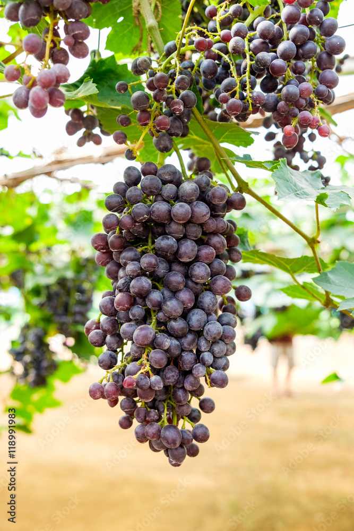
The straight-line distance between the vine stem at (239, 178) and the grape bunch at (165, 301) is 6.9 in.
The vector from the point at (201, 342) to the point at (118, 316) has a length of 3.6 in.
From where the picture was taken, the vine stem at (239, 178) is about 25.8 in away.
